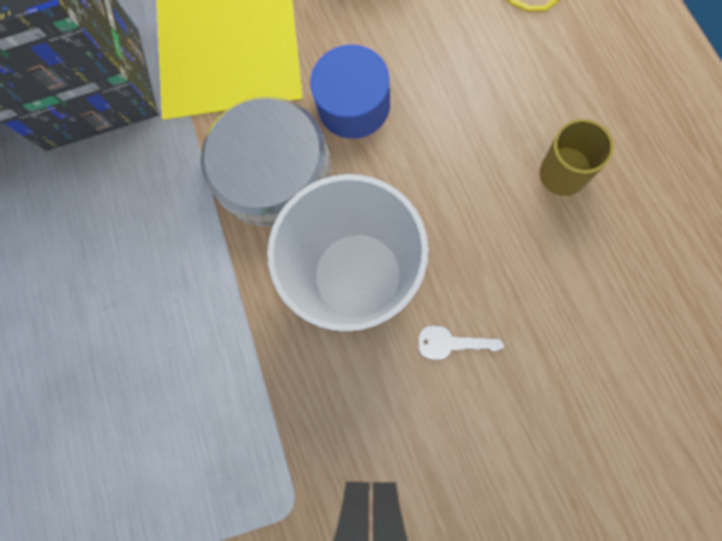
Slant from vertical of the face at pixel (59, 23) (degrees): 0
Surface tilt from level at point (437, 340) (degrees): 0
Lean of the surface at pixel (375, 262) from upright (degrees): 90
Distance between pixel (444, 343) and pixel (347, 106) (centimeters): 17
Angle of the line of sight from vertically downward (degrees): 13
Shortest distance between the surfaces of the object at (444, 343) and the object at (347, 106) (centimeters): 14
